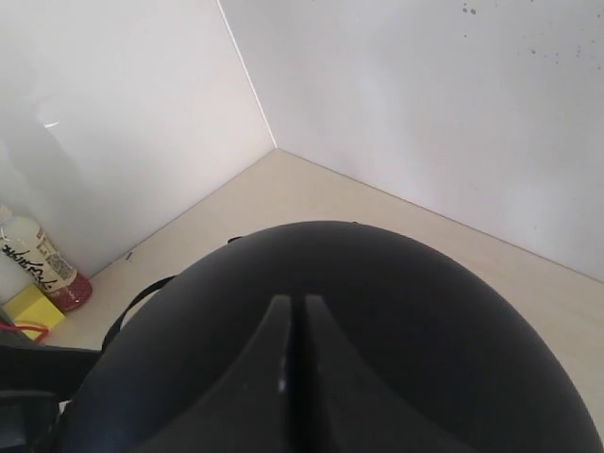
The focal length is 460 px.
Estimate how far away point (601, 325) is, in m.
0.531
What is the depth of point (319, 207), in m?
0.867
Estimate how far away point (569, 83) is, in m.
0.435
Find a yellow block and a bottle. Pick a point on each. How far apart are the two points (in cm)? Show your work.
Yellow block: pixel (30, 307), depth ≈ 81.8 cm
Bottle: pixel (25, 244), depth ≈ 78.7 cm
Offset across the image ≈ 11.1 cm
Depth offset = 81.8 − 78.7 = 3.1 cm
Total distance = √(offset across the image² + depth offset²) = √(11.1² + 3.1²) = 11.5 cm
